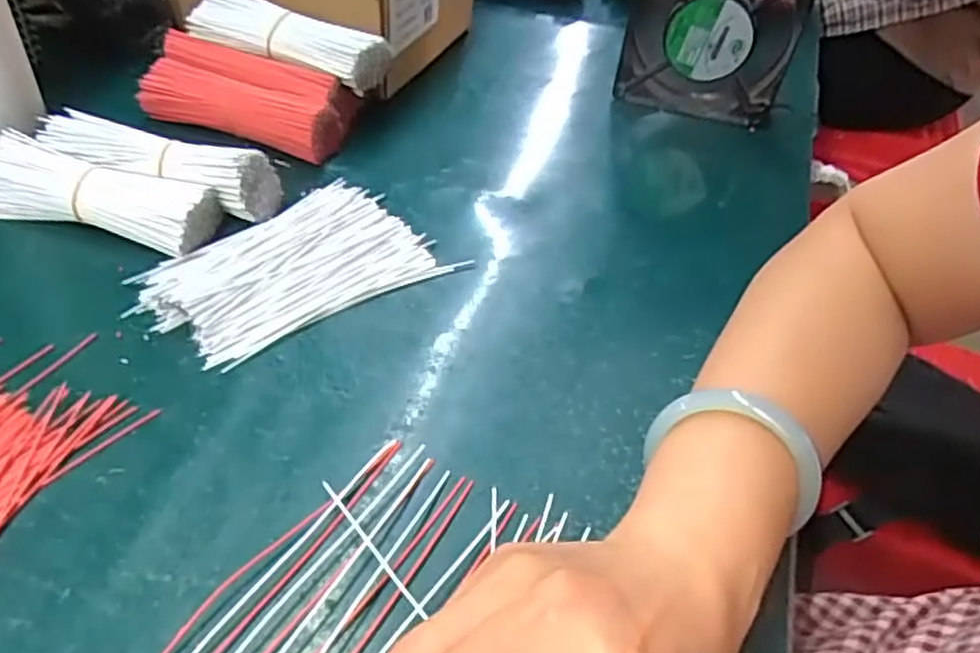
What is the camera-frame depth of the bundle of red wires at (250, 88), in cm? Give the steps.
Edge pixels: (147, 71), (351, 130)
True span across the line of sight ≈ 15.3 cm
Span in the image = √((351 - 147)² + (130 - 71)²) = 212 px
Focal length ≈ 730 px
Depth = focal length × true span / span in the image = 730 × 15.3 / 212 = 52.7 cm
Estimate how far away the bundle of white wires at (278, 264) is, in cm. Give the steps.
Edge pixels: (129, 313), (474, 264)
True span across the line of sight ≈ 20.2 cm
Span in the image = √((474 - 129)² + (313 - 264)²) = 348 px
Depth = focal length × true span / span in the image = 730 × 20.2 / 348 = 42.4 cm
